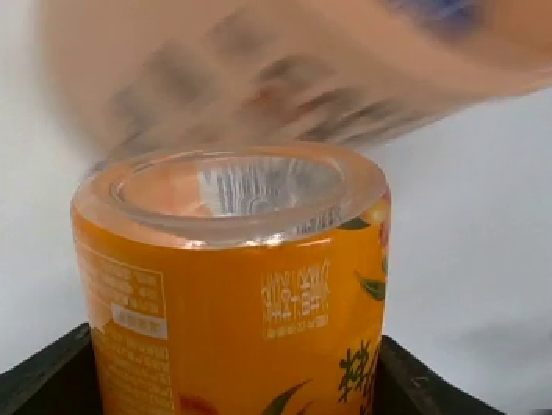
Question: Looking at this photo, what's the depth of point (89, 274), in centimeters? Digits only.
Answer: 10.8

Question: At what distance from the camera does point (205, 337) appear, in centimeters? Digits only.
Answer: 9.8

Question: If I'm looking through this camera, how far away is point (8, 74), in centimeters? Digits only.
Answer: 36.7

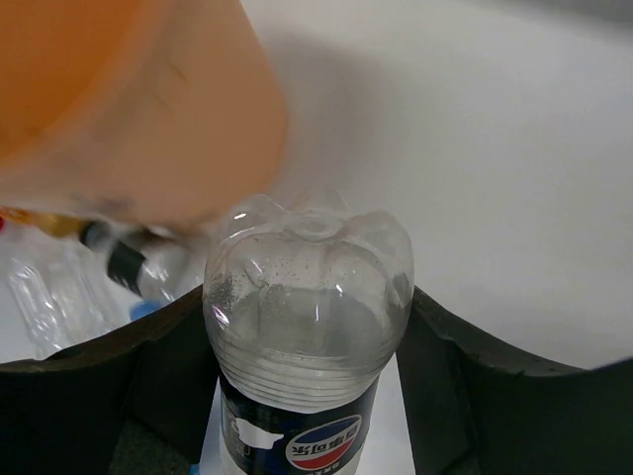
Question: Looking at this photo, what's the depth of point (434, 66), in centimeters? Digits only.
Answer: 41.6

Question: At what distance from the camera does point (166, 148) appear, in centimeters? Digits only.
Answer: 23.1

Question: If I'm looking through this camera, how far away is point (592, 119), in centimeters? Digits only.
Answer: 38.7

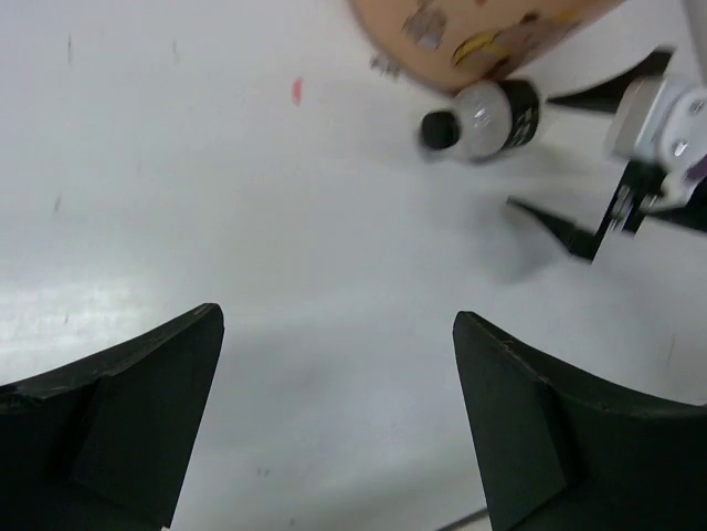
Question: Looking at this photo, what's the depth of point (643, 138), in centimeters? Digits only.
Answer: 22.3

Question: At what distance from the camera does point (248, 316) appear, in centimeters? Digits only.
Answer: 30.0

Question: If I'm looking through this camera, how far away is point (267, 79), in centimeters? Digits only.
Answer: 33.5

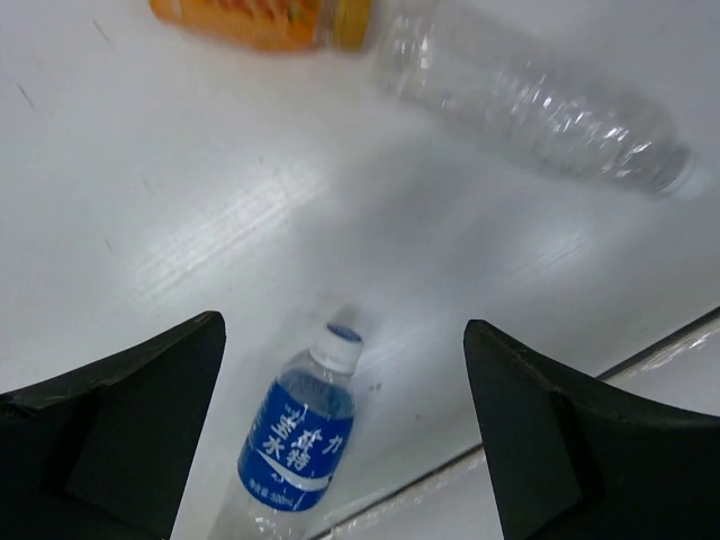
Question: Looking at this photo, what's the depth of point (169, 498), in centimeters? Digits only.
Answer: 10.9

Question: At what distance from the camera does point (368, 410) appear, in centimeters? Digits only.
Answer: 33.1

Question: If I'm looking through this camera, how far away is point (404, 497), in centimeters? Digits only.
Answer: 34.3

